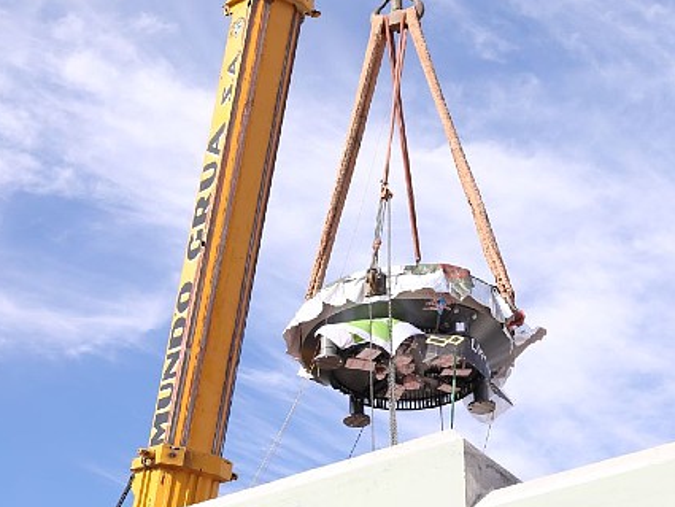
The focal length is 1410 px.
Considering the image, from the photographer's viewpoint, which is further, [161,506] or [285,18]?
[285,18]

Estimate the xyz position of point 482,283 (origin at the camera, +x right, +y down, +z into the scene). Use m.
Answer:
(2.40, 0.50, 23.28)

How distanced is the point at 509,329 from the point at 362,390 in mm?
2770

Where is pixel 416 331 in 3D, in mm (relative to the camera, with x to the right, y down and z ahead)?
(1287, 1262, 22743)

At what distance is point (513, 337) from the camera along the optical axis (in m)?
23.8

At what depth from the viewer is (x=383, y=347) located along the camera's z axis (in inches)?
886

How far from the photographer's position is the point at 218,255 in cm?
2537

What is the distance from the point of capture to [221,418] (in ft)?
80.5

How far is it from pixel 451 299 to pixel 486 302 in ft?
2.36

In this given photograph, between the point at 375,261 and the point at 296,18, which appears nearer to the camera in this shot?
the point at 375,261

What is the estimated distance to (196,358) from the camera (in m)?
24.6

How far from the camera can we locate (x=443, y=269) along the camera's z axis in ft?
75.1

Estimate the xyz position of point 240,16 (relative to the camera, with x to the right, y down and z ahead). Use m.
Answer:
(-1.88, -4.61, 27.48)

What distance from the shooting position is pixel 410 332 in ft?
74.2

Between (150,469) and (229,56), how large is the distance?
835 centimetres

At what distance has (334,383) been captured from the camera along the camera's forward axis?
2424 centimetres

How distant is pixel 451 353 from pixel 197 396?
4.63m

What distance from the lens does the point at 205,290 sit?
25.1 m

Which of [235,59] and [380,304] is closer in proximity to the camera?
[380,304]

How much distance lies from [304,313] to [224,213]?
10.4ft

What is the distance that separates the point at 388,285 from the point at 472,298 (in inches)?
55.0
